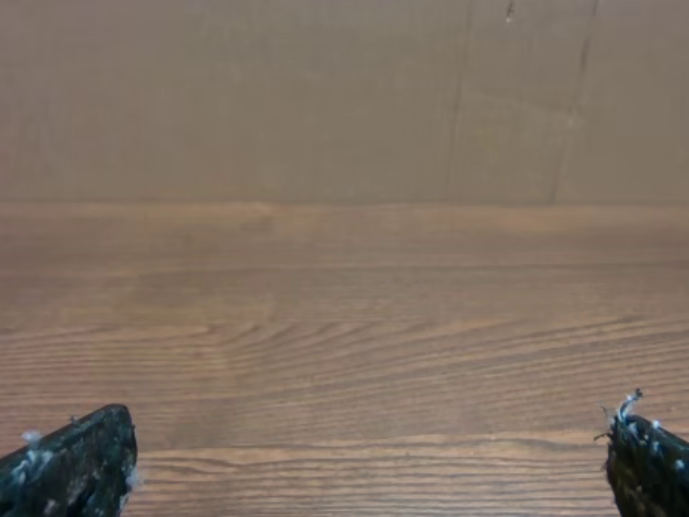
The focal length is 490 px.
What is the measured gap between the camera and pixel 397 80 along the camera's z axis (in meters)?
0.562

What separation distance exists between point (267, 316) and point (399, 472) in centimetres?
18.0

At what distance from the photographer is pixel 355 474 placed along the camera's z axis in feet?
0.918

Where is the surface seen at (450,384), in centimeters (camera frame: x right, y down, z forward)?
(7.6, 9.0, 34.2)

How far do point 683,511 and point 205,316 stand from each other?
0.380 m

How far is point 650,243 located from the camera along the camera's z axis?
0.534 meters

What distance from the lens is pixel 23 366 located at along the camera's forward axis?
1.182 feet

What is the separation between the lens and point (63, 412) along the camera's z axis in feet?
1.056

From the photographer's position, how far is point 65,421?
12.38 inches

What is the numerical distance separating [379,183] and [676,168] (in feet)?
1.310

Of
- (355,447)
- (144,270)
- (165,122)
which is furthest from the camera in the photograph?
(165,122)

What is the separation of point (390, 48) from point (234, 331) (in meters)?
0.359

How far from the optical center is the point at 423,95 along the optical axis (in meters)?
0.570

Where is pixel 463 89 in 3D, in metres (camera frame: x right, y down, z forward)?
(0.141, -0.200, 0.567)

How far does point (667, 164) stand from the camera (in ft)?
2.015

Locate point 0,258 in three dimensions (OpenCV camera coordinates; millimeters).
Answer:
(-331, 0, 491)

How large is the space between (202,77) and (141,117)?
8.7 centimetres

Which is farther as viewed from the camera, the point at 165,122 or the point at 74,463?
the point at 165,122

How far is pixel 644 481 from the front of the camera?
8.0 centimetres

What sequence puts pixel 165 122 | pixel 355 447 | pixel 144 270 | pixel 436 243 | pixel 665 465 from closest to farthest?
pixel 665 465 → pixel 355 447 → pixel 144 270 → pixel 436 243 → pixel 165 122

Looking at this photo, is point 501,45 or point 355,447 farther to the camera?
point 501,45

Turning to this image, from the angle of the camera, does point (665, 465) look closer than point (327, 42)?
Yes

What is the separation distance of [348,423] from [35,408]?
202mm
